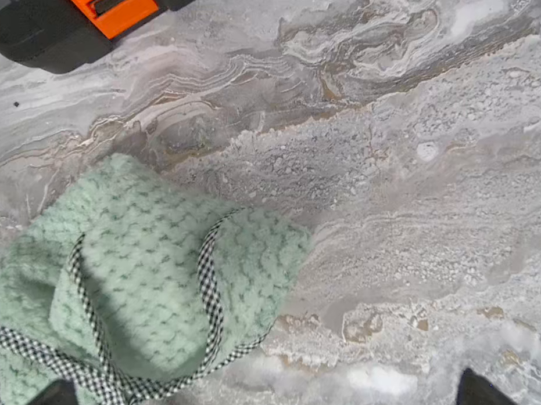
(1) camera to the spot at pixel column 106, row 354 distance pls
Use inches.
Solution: Close to 7.3 inches.
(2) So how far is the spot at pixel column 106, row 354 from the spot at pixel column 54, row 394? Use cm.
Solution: Best guess: 10.3 centimetres.
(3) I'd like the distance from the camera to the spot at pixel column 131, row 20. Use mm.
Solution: 229 millimetres.
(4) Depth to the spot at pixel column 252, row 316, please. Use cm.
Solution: The depth is 18.5 centimetres.
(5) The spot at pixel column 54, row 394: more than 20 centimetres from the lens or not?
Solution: No
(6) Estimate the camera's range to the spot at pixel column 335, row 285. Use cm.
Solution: Somewhere near 20.9 centimetres.
